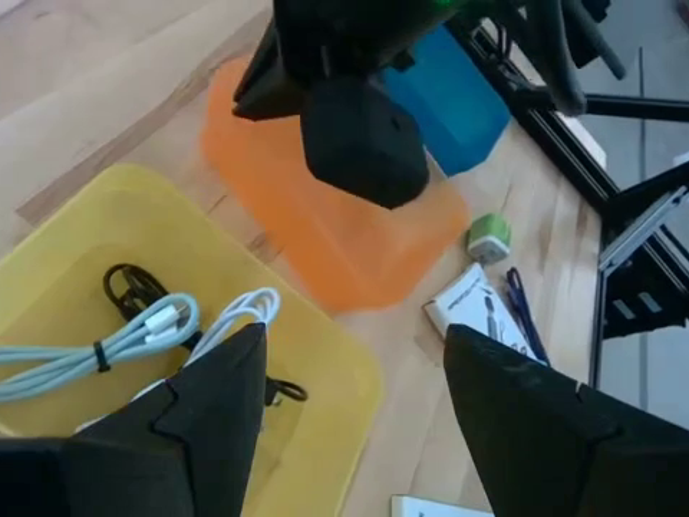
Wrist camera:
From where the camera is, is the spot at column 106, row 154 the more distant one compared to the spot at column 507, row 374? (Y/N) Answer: Y.
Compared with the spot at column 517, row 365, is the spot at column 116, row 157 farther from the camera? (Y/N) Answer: Y.
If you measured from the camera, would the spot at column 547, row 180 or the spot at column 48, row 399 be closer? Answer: The spot at column 48, row 399.
